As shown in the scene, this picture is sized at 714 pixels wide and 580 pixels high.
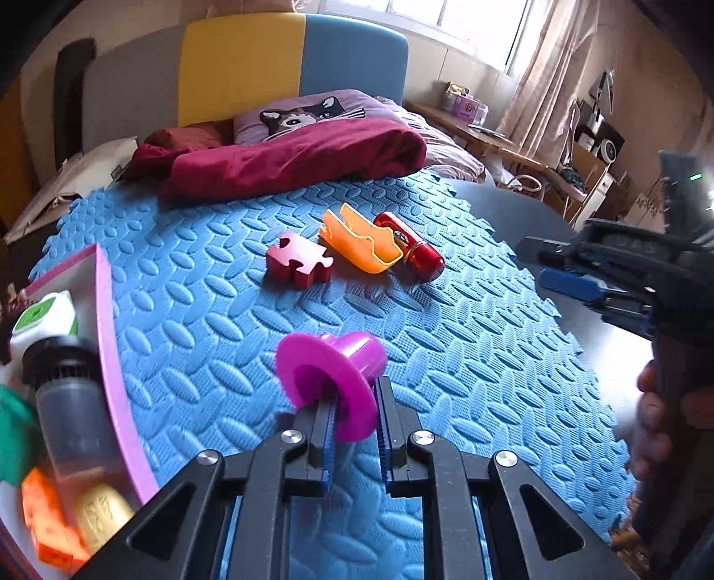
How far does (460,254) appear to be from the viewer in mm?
257

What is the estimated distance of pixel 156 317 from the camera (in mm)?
150

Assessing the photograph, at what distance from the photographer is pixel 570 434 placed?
6.02 inches

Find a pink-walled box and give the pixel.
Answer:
[104, 326]

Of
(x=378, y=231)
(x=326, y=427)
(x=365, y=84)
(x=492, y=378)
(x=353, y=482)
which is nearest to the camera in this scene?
(x=326, y=427)

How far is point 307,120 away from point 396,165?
0.398m

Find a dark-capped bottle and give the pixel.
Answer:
[62, 402]

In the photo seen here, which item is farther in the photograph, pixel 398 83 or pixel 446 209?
pixel 398 83

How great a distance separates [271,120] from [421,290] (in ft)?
2.051

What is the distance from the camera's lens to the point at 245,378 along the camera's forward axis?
14.2 centimetres

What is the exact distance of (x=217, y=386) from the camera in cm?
13.5

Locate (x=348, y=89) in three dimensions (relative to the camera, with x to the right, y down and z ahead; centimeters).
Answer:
(-1.8, -64.4, 60.4)

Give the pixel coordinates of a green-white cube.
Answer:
[42,316]

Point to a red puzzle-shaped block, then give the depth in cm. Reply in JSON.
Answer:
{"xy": [299, 263], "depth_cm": 18.2}

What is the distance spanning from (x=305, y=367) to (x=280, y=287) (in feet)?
0.318

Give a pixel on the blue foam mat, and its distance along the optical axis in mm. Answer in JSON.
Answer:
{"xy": [447, 356], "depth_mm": 178}

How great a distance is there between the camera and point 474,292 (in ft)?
0.738

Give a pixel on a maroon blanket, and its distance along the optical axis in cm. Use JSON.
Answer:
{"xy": [285, 156], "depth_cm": 24.9}

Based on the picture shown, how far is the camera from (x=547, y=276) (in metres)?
0.181

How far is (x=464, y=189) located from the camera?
397mm

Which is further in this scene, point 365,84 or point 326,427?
point 365,84

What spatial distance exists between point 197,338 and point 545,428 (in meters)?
0.249

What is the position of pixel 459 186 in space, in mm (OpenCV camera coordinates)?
(174, -208, 398)
